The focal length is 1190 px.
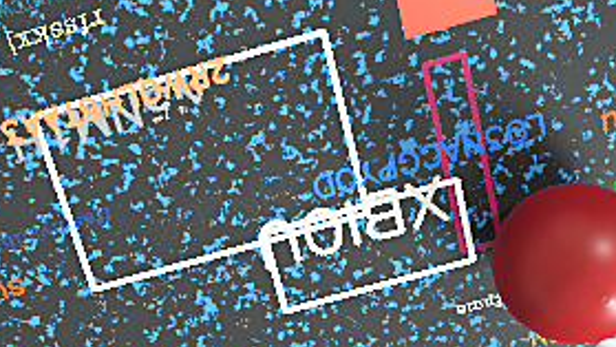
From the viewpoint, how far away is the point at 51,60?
407 millimetres

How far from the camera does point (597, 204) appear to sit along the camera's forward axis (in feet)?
1.356

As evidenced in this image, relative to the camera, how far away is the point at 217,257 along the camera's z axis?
44.3 centimetres

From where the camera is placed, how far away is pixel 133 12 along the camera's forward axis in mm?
405

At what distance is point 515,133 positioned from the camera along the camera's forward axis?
44.2cm

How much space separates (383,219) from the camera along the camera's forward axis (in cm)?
44.7

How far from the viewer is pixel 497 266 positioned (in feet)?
1.394

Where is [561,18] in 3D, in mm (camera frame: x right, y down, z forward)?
(87, -53, 429)

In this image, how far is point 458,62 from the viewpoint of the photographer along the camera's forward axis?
0.430m

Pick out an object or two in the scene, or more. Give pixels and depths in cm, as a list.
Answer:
- ball (577,264): 40.4 cm

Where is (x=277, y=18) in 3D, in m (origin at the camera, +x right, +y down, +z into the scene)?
(-0.011, -0.053, 0.414)
